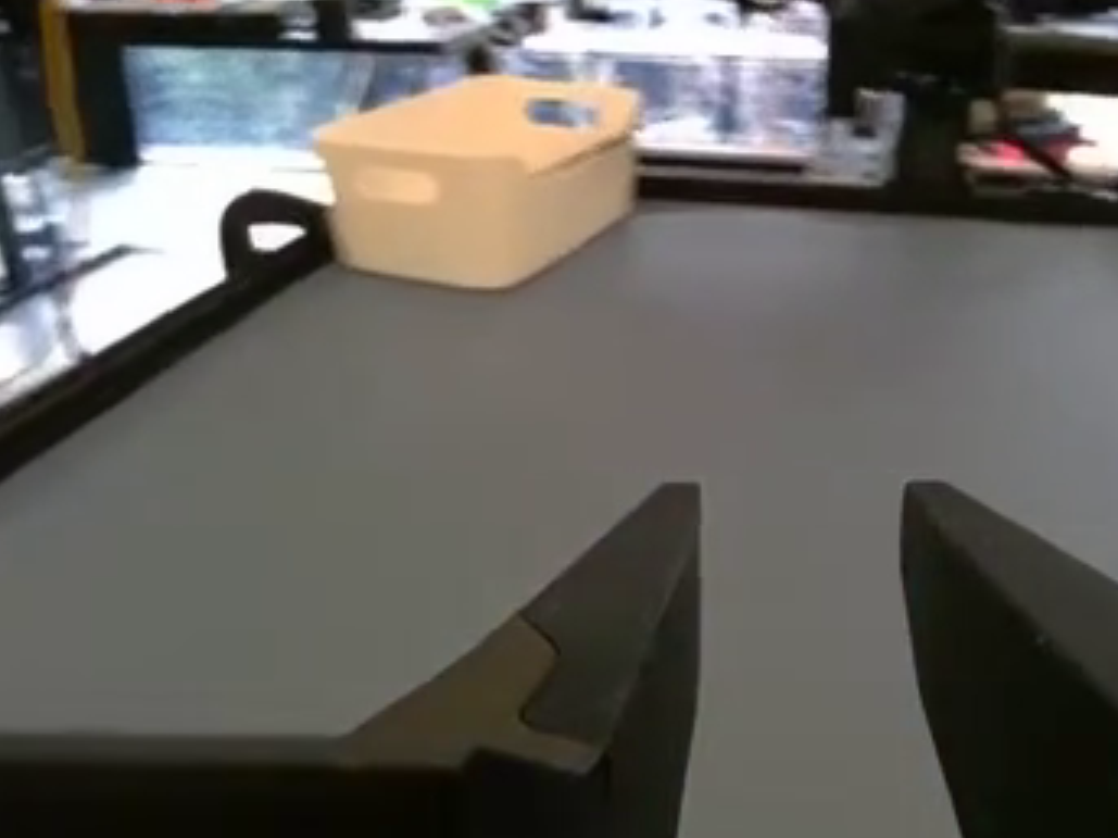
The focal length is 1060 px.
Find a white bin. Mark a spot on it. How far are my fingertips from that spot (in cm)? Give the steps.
Where the fingertips would meet: pixel (798, 525), depth ~ 11.0 cm
White bin: pixel (484, 184), depth ~ 56.9 cm
Ahead = object depth - fingertip depth = 56.9 - 11.0 = 45.9 cm
Right of the fingertips ~ -12.7 cm
Down from the fingertips ~ -10.3 cm
Straight-line distance = sqrt(ahead**2 + right**2 + down**2) = sqrt(45.9**2 + (-12.7)**2 + (-10.3)**2) = 48.7 cm
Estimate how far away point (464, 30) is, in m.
2.135
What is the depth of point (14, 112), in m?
2.598
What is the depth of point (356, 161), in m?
0.591
